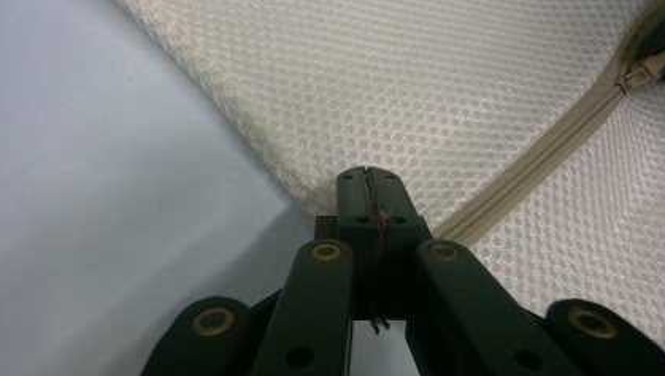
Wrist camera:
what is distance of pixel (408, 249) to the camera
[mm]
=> 75
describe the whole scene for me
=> The dark gripper comes in from the bottom edge with its fingers together, over a white mesh fabric piece. A tan zipper runs diagonally across the mesh on the right, with its slider near the right edge. The left side is a plain, pale bluish-grey surface with a soft shadow near the gripper.
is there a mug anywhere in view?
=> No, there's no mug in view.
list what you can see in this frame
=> A white mesh fabric item with a tan zipper and slider, a plain pale surface, and the dark gripper.
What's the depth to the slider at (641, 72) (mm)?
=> 155
